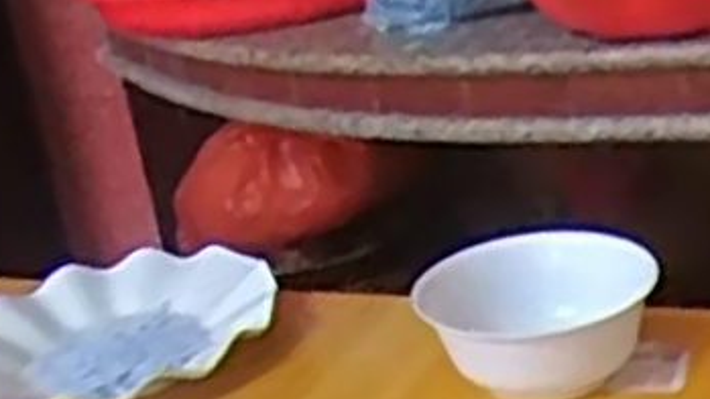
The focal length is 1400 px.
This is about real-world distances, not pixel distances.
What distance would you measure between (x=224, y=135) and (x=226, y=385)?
595 millimetres

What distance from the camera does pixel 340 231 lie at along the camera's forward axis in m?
1.283

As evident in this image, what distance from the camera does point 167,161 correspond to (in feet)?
4.570

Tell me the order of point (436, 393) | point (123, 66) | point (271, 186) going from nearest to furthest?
point (436, 393)
point (271, 186)
point (123, 66)

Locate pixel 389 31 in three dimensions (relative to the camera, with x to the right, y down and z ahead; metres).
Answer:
(0.025, -0.123, 1.021)

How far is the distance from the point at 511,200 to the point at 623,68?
0.497 metres

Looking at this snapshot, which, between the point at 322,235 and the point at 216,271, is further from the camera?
the point at 322,235

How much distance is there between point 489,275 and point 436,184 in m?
0.618

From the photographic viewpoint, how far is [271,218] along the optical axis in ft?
4.109

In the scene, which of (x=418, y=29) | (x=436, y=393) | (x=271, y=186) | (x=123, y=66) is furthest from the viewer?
(x=123, y=66)

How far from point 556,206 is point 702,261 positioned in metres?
0.152

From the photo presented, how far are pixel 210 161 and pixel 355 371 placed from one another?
59.8 cm

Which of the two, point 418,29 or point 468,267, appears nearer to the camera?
point 468,267

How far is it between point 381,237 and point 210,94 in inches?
9.72

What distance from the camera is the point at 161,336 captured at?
798mm

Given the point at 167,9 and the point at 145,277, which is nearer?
the point at 145,277

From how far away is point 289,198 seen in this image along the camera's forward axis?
4.131 feet

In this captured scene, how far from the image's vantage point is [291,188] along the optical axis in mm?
1256

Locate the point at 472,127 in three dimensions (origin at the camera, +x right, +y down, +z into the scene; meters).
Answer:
(0.078, -0.048, 0.931)

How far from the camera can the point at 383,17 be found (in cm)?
102.1

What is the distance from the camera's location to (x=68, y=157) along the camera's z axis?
1477mm

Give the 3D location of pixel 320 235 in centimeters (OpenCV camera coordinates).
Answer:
(-3.1, 3.2, 127.5)

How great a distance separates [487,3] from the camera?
0.992 m
